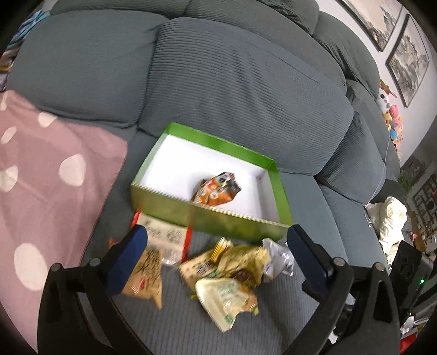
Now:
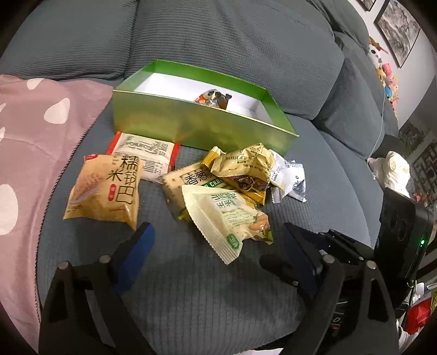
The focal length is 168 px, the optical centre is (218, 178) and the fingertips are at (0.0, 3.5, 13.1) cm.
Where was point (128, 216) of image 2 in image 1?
[156, 301]
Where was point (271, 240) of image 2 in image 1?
[257, 312]
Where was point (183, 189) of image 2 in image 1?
[196, 284]
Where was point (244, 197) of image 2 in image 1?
[241, 282]
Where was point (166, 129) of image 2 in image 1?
[181, 218]
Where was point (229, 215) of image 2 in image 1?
[228, 302]
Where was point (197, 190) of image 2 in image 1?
[206, 284]
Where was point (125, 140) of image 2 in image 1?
[145, 224]
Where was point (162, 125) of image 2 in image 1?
[177, 215]
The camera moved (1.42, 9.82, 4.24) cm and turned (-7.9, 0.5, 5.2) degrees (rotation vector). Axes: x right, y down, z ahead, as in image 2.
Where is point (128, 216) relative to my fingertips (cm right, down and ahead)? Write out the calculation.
Match in image 1: (156, 301)
Lens distortion: too large to triangulate
Estimated depth ~ 12.6 cm
Right of the camera ~ -7.7 cm
Down from the camera ~ 3.2 cm
Offset = (right, down, depth) - fingertips = (-7.7, 3.2, 12.6) - (0.0, 3.5, 13.1) = (-7.7, -0.3, -0.5) cm
Would closing now pinch that exact spot? no
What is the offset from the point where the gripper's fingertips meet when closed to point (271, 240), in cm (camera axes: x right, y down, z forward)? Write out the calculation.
Match in image 1: (257, 312)
Lens distortion: too large to triangulate
Estimated depth ~ 17.0 cm
Right of the camera ~ 5.8 cm
Down from the camera ~ 6.9 cm
Offset = (right, down, depth) - fingertips = (5.8, 6.9, 17.0) - (0.0, 3.5, 13.1) = (5.8, 3.4, 3.9) cm
Would closing now pinch that exact spot? no
